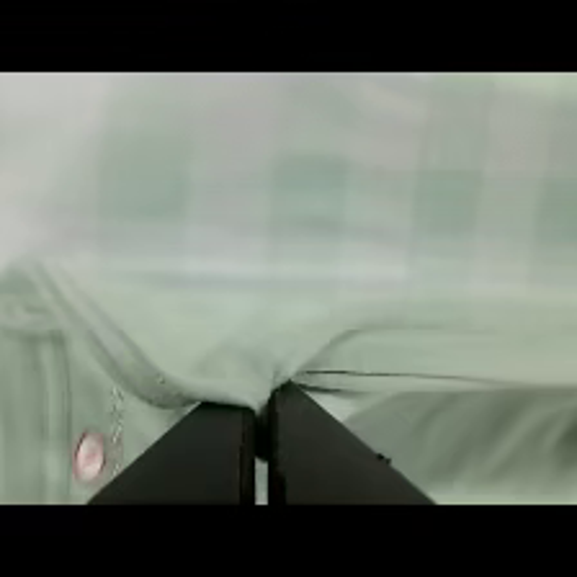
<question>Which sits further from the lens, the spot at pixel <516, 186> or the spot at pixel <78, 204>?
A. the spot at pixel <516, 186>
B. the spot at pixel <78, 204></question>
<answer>A. the spot at pixel <516, 186></answer>
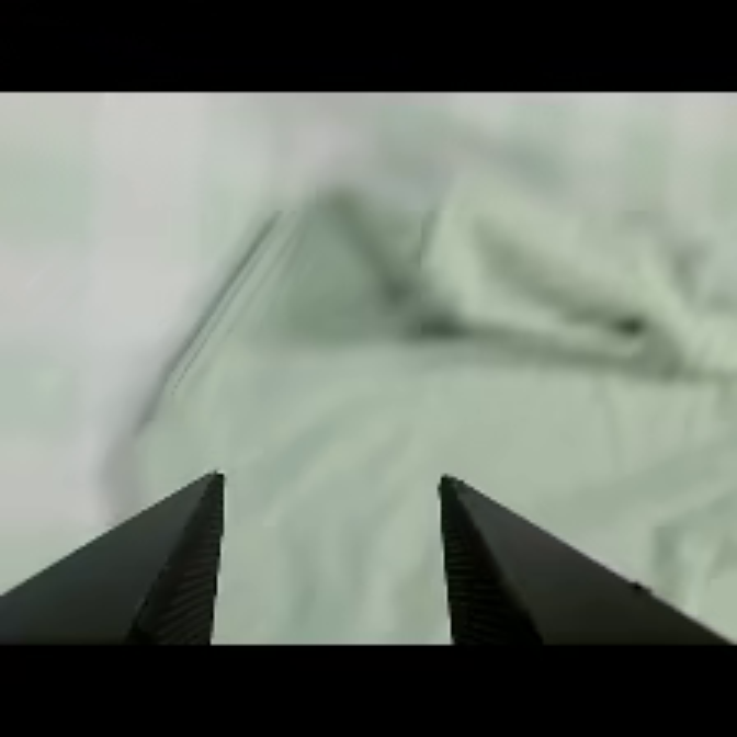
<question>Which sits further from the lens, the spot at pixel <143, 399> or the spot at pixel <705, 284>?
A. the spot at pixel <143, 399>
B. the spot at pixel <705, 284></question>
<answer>B. the spot at pixel <705, 284></answer>
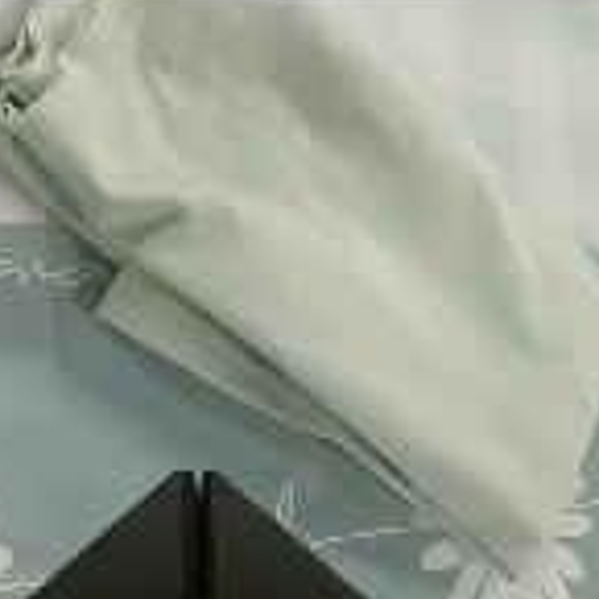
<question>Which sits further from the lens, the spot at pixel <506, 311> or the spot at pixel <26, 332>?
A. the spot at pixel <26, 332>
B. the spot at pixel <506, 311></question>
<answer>B. the spot at pixel <506, 311></answer>
